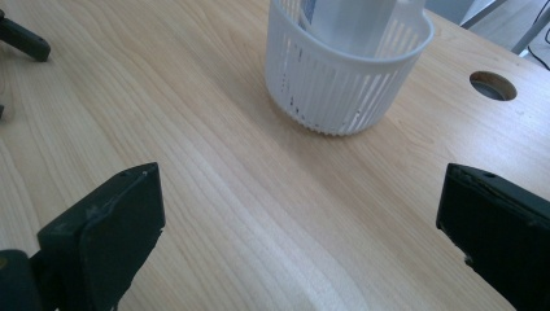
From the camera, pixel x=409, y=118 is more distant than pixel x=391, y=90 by 67 millimeters.
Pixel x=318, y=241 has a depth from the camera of 202 millimeters.
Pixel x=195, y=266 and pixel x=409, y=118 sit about 234 millimeters from each other.
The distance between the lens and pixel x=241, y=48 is 324 millimeters.
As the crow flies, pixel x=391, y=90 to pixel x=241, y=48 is 184 millimeters.
